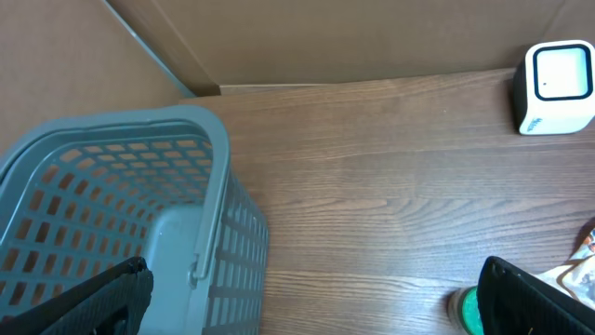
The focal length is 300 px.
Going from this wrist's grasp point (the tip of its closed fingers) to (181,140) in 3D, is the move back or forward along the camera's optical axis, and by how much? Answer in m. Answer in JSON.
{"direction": "forward", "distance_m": 0.254}

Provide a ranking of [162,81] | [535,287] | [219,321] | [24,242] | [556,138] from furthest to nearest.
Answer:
[162,81]
[556,138]
[24,242]
[219,321]
[535,287]

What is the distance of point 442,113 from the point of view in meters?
0.551

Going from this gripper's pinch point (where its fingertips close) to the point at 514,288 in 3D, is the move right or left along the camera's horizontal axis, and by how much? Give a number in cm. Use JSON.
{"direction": "right", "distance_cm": 5.5}

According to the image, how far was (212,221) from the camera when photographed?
0.261m

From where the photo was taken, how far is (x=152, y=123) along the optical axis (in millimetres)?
321

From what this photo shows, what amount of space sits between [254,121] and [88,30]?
337 mm

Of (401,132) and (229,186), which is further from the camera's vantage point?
(401,132)

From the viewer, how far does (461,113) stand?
54.2cm

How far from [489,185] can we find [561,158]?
118 mm

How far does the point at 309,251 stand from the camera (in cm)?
50.9

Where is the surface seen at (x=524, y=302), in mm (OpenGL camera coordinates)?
(54, -32, -71)

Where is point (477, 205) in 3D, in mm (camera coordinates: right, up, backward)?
(283, -58, -475)

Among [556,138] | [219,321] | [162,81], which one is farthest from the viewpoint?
[162,81]

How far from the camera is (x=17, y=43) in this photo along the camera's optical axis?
0.441 metres

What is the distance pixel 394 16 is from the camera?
0.503 metres

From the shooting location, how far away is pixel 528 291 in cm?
7.1

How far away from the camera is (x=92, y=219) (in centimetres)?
43.1

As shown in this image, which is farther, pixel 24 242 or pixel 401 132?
pixel 401 132

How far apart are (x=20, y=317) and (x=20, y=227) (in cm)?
37.9

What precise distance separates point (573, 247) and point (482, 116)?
23.8 cm

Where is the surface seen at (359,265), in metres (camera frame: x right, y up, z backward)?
(0.097, -0.155, -0.481)

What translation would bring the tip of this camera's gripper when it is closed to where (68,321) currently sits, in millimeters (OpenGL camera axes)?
(-44, 4, 37)

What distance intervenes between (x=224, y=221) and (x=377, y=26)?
42.7cm

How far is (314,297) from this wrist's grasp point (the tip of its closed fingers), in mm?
420

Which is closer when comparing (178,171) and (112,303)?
(112,303)

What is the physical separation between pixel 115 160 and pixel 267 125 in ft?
0.998
